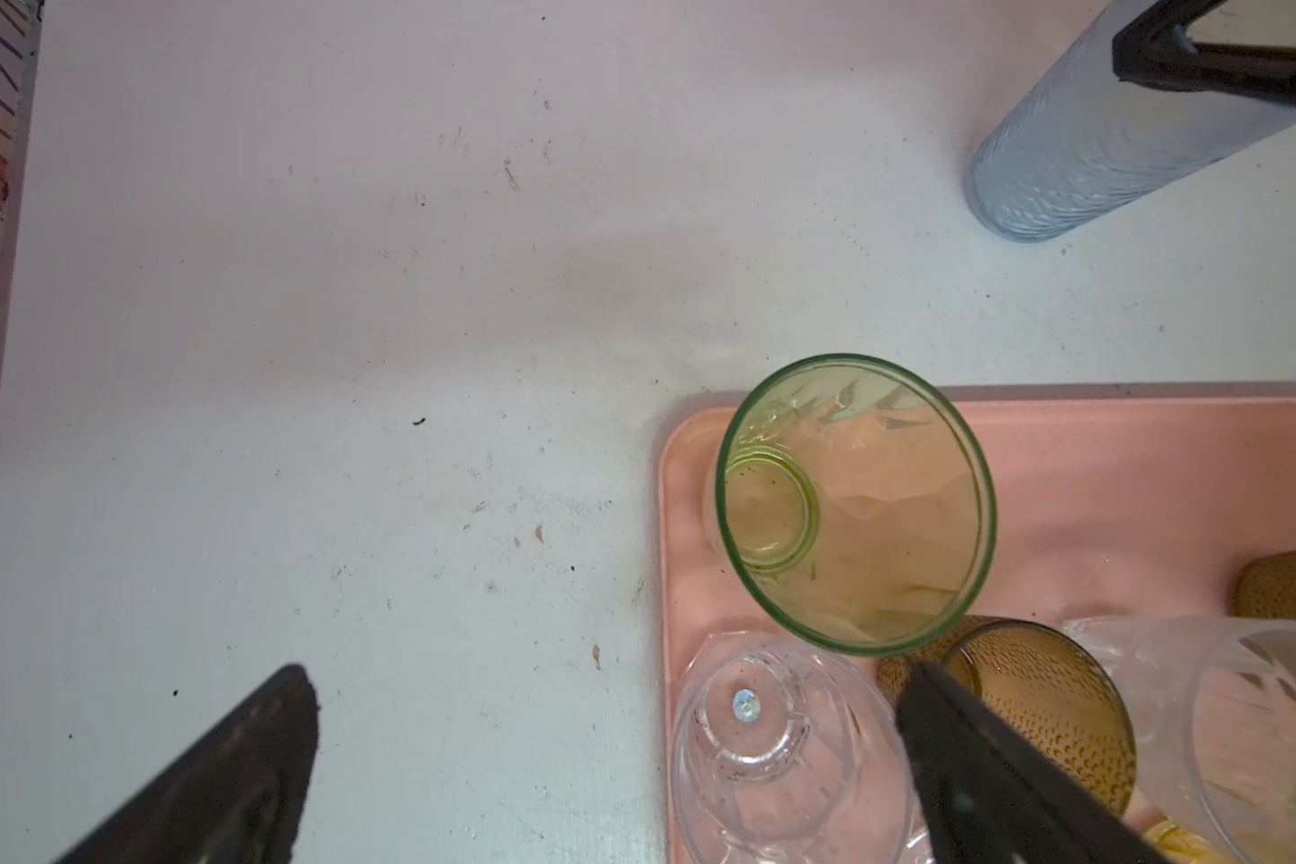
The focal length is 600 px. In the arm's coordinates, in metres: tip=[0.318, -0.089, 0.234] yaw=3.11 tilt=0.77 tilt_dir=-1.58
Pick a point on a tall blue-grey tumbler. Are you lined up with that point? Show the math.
Tall blue-grey tumbler: pixel (1099, 138)
Spot straight below the gripper: (610, 608)
Gap right in the image: about 0.219 m
Gap up in the image: about 0.187 m
Image right, in the arm's axes = (cos(yaw), sin(yaw)) = (cos(3.11), sin(3.11)) = (-1.000, 0.032)
Image up, in the arm's axes = (-sin(yaw), cos(yaw)) = (-0.032, -1.000)
Move = gap right * image right + gap up * image up = 0.219 * (-1.000, 0.032) + 0.187 * (-0.032, -1.000) = (-0.225, -0.180) m
New position = tip + move = (0.318, -0.089) + (-0.225, -0.180) = (0.093, -0.269) m
Distance to move = sqrt((-0.225)^2 + (-0.180)^2) = 0.288 m
Lined up (within 0.02 m)? 0.288 >= 0.02, so no
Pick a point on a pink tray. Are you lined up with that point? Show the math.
Pink tray: pixel (1147, 492)
Spot straight below the gripper: (610, 608)
Gap right in the image: about 0.281 m
Gap up in the image: about 0.051 m
Image right, in the arm's axes = (cos(yaw), sin(yaw)) = (cos(3.11), sin(3.11)) = (-1.000, 0.032)
Image up, in the arm's axes = (-sin(yaw), cos(yaw)) = (-0.032, -1.000)
Move = gap right * image right + gap up * image up = 0.281 * (-1.000, 0.032) + 0.051 * (-0.032, -1.000) = (-0.283, -0.042) m
New position = tip + move = (0.318, -0.089) + (-0.283, -0.042) = (0.035, -0.131) m
Distance to move = sqrt((-0.283)^2 + (-0.042)^2) = 0.286 m
Lined up (within 0.02 m)? 0.286 >= 0.02, so no
